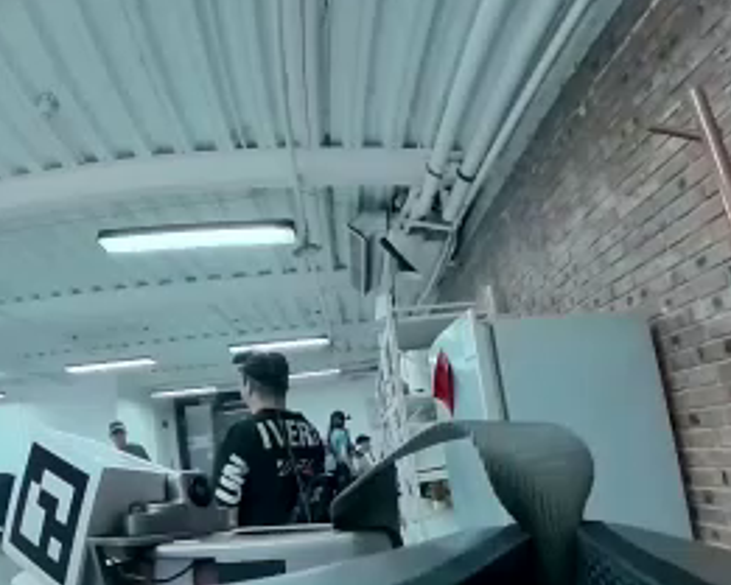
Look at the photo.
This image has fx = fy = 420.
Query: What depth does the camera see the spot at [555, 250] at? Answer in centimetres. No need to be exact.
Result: 170 centimetres
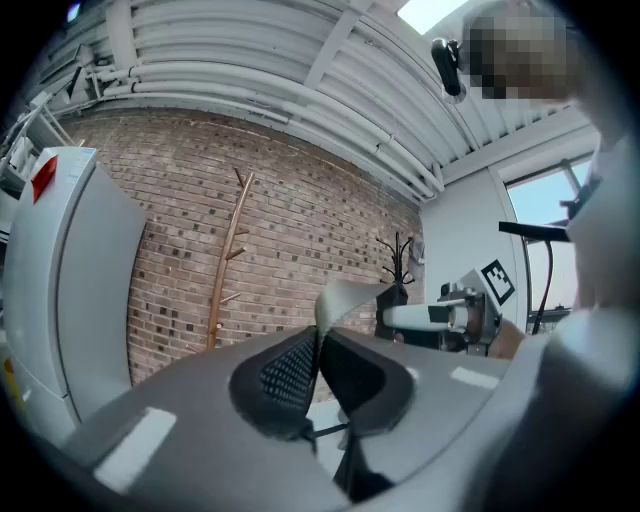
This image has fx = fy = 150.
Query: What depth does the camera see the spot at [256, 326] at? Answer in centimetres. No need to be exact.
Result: 83 centimetres
